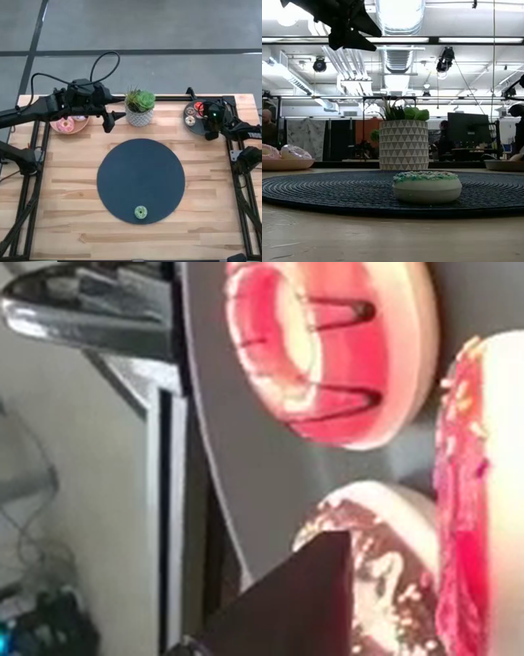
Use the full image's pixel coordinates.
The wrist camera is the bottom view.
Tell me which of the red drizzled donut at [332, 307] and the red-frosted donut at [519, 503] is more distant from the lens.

the red drizzled donut

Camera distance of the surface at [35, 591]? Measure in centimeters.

386 centimeters

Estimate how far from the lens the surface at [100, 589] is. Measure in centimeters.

353 centimeters

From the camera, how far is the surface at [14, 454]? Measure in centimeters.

381 centimeters

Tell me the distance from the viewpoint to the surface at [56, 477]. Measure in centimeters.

357 centimeters

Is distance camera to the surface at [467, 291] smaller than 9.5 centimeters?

no

